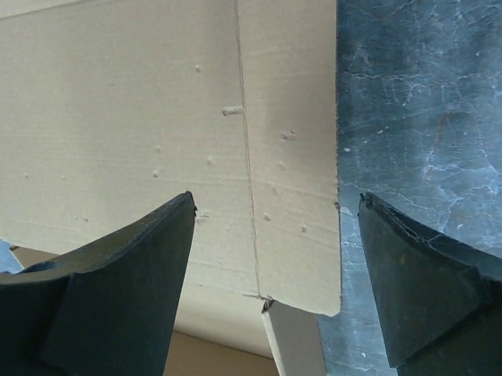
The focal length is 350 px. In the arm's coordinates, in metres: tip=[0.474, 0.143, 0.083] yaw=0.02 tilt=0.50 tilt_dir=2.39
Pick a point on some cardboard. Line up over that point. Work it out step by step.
Cardboard: pixel (157, 75)
Where the gripper would land: (295, 170)
Error right in the image ≈ -0.092 m
Error up in the image ≈ 0.030 m
Image right, in the arm's axes = (cos(yaw), sin(yaw)) = (cos(0.02), sin(0.02)) = (1.000, 0.020)
Image up, in the arm's axes = (-sin(yaw), cos(yaw)) = (-0.020, 1.000)
Move = error right · image right + error up · image up = -0.092 · (1.000, 0.020) + 0.030 · (-0.020, 1.000) = (-0.093, 0.028) m
Goal = tip + move = (0.474, 0.143) + (-0.093, 0.028) = (0.381, 0.171) m
Length of the move = √((-0.093)² + 0.028²) = 0.097 m
Already lined up (within 0.02 m)? 0.097 ≥ 0.02, so no
